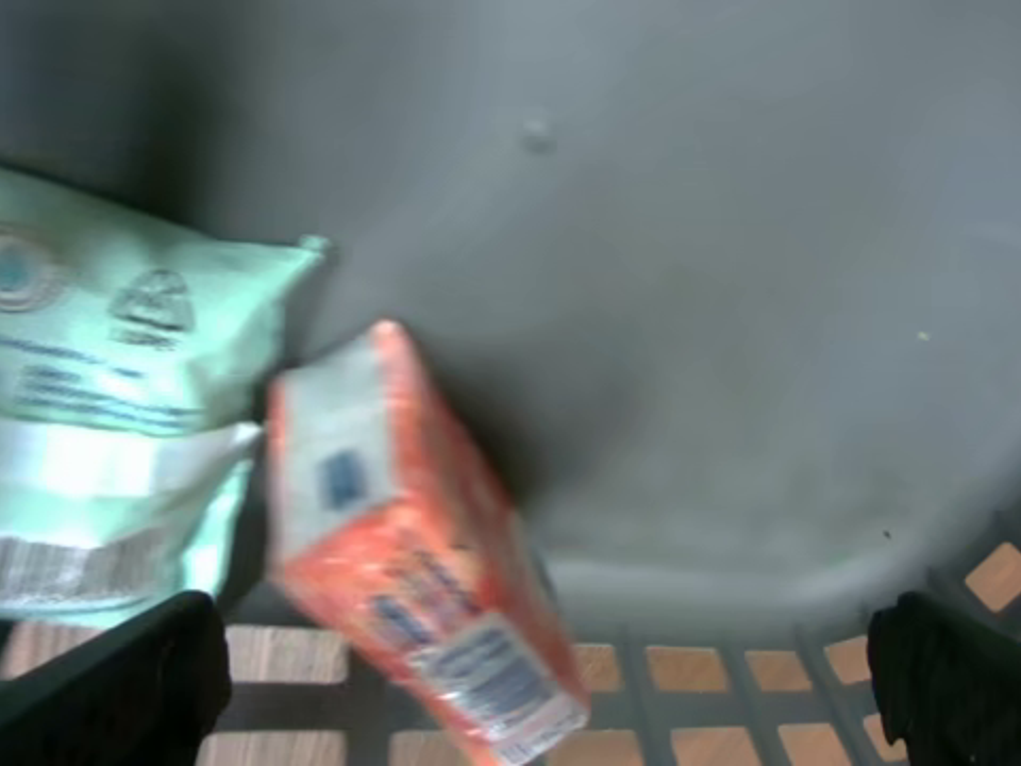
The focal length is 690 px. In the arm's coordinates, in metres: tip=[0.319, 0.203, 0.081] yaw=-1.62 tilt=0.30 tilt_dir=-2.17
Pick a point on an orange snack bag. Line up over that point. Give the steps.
Orange snack bag: pixel (398, 539)
Spot straight below the gripper: (478, 375)
Gap right in the picture ~ -0.018 m
Gap up in the picture ~ 0.008 m, after correcting for the viewing angle (in raw pixels, the point is below the landing spot)
Picture right, in the arm's axes = (cos(yaw), sin(yaw)) = (cos(-1.62), sin(-1.62)) = (-0.049, -0.999)
Picture up, in the arm's axes = (-sin(yaw), cos(yaw)) = (0.999, -0.049)
Move = gap right * picture right + gap up * picture up = -0.018 * (-0.049, -0.999) + 0.008 * (0.999, -0.049) = (0.009, 0.018) m
Target = tip + move = (0.319, 0.203) + (0.009, 0.018) = (0.328, 0.221) m
Length of the move = sqrt(0.009**2 + 0.018**2) = 0.02012 m
Lined up before the move (within 0.02 m)? 0.02012 >= 0.02, so no
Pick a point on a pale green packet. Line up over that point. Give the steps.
Pale green packet: pixel (73, 315)
Spot straight below the gripper: (478, 375)
Gap right in the picture ~ -0.058 m
Gap up in the picture ~ 0.035 m
Picture right, in the arm's axes = (cos(yaw), sin(yaw)) = (cos(-1.62), sin(-1.62)) = (-0.049, -0.999)
Picture up, in the arm's axes = (-sin(yaw), cos(yaw)) = (0.999, -0.049)
Move = gap right * picture right + gap up * picture up = -0.058 * (-0.049, -0.999) + 0.035 * (0.999, -0.049) = (0.038, 0.056) m
Target = tip + move = (0.319, 0.203) + (0.038, 0.056) = (0.357, 0.259) m
Length of the move = sqrt(0.038**2 + 0.056**2) = 0.068 m
Lined up before the move (within 0.02 m)? 0.068 >= 0.02, so no
